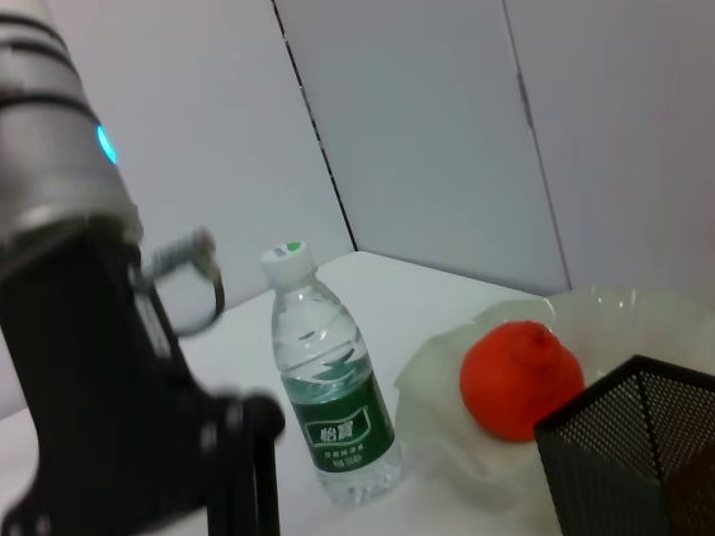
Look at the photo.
So how far away from us is the surface at (x=386, y=384) in this picture? In mm, please. No need to be exact.

It's about 668 mm away.

So how far away from us is the surface at (x=546, y=230) in this picture? In mm, please. No need to be exact.

It's about 695 mm away.

So how far away from us is the surface at (x=448, y=498) in this picture? In mm, please. No need to be exact.

It's about 495 mm away.

